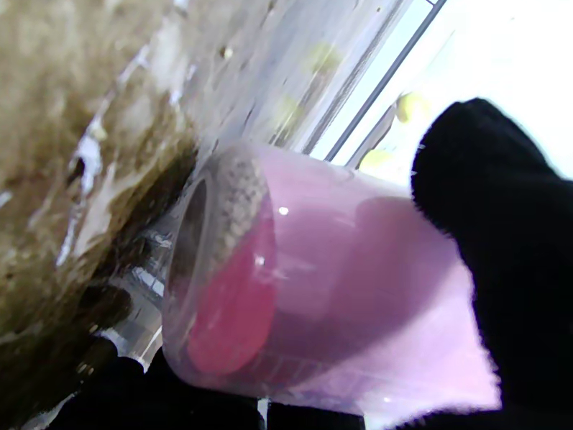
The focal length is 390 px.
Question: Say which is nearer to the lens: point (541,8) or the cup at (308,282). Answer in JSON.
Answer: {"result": "cup at (308,282)"}

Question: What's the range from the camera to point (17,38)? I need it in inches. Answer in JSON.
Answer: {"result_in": 1.4}

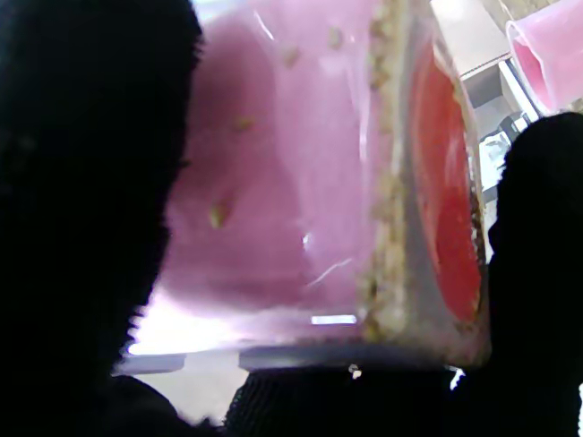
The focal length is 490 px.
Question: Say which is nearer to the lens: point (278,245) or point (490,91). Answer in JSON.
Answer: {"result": "point (278,245)"}

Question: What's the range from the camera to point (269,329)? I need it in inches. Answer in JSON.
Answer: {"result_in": 2.9}

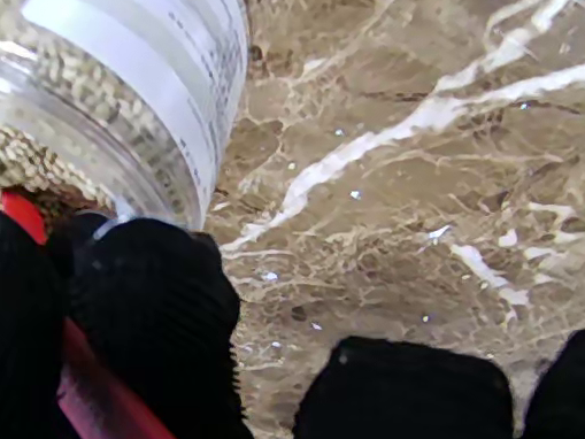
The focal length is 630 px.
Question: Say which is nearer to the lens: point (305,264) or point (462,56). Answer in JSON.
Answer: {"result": "point (462,56)"}

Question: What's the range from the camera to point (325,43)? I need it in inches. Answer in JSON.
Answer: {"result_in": 7.1}

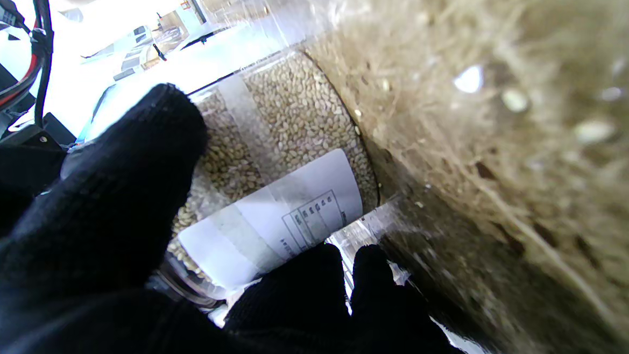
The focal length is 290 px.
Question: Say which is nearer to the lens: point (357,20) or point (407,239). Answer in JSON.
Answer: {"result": "point (357,20)"}

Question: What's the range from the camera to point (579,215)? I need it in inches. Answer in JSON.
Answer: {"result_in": 1.6}

